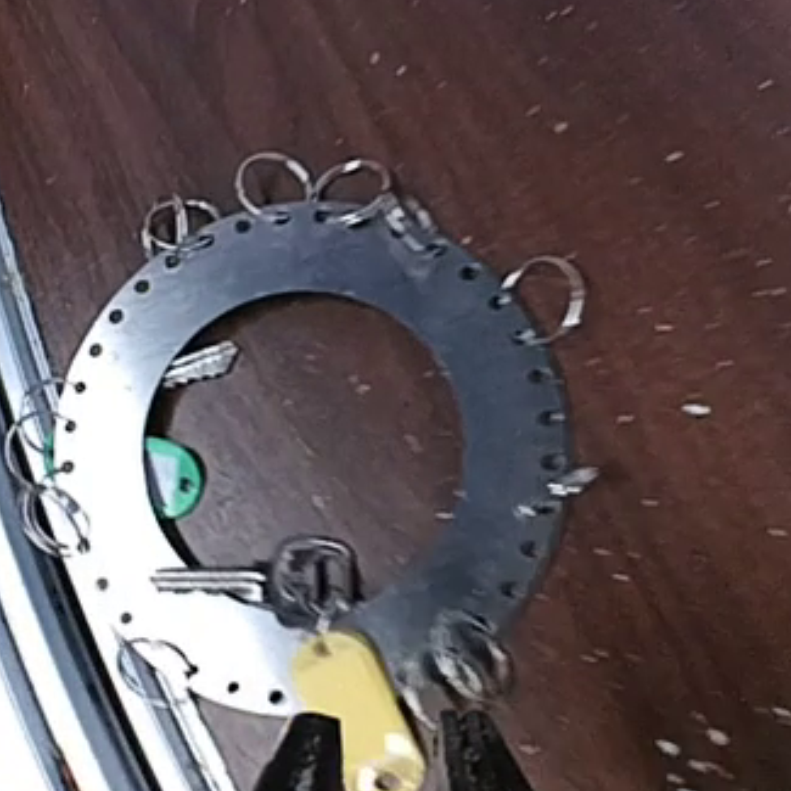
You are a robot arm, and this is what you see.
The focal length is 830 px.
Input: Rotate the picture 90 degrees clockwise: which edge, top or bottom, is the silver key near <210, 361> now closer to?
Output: top
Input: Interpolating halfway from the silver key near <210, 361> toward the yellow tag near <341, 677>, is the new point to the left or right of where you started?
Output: right
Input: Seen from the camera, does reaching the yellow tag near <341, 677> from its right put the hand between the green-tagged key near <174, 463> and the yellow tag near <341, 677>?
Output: no
